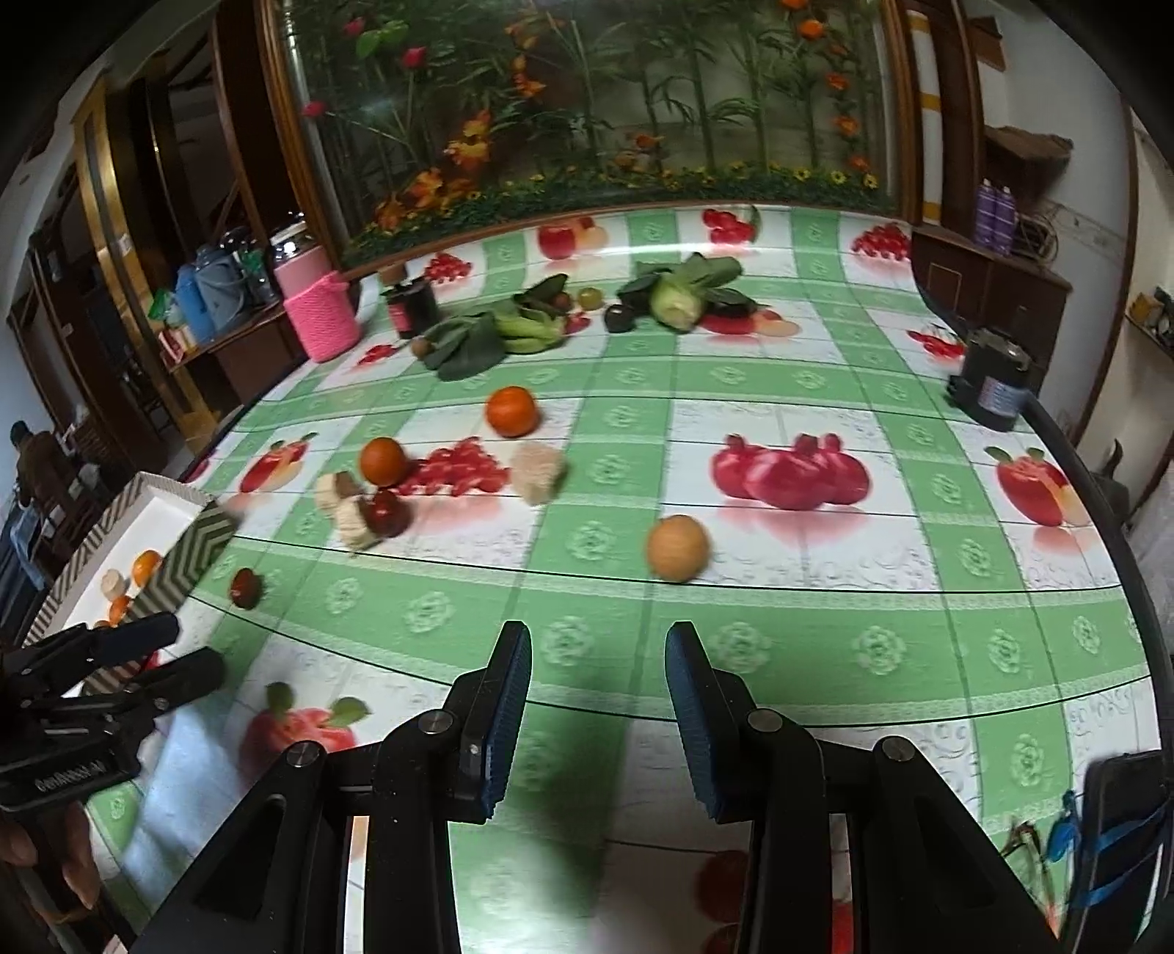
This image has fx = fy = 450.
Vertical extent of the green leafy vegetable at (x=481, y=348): 3.7cm
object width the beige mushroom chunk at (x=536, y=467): 2.6cm
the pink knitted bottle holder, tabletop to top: 9.6cm
